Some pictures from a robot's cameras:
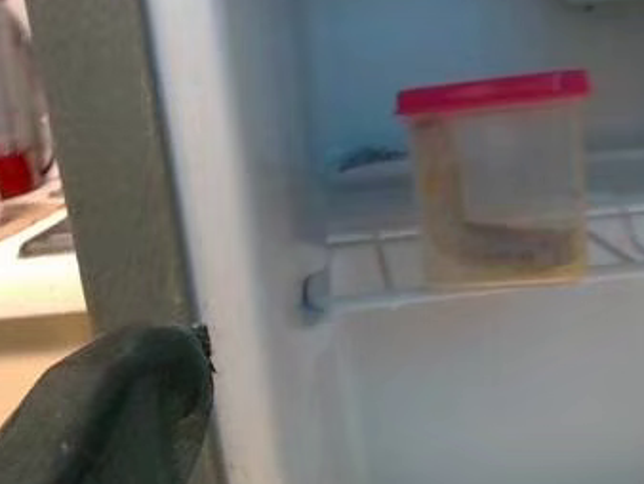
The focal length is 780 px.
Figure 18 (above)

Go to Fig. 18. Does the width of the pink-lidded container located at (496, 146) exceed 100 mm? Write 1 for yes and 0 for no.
0
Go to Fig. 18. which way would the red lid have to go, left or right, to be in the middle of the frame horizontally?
left
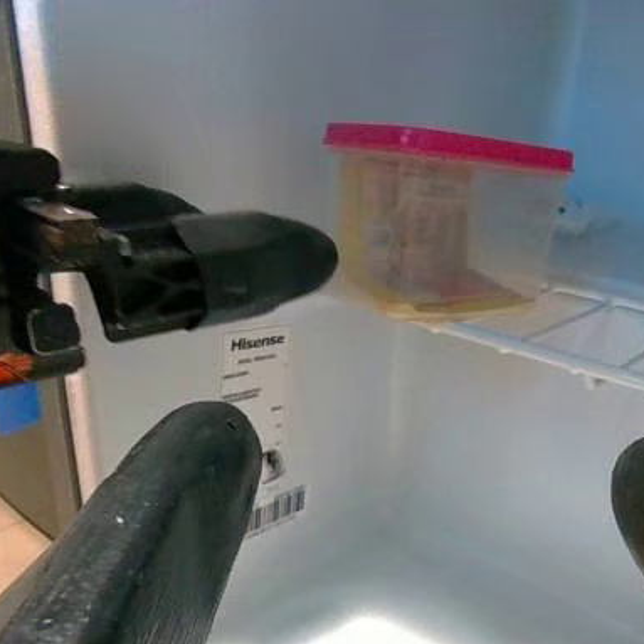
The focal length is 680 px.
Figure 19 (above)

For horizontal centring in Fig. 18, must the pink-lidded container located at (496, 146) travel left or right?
left
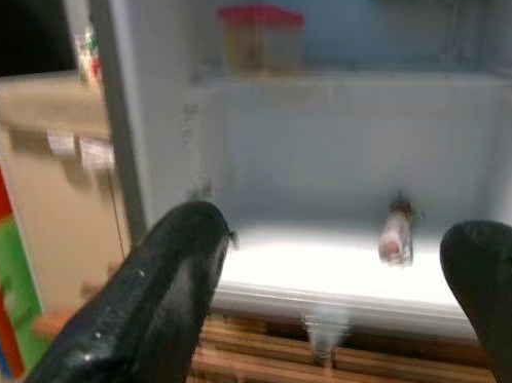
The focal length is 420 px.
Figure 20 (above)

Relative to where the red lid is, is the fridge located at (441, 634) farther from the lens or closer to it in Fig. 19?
farther
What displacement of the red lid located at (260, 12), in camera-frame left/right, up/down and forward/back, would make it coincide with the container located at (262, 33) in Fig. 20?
right 1 mm, down 17 mm and forward 9 mm
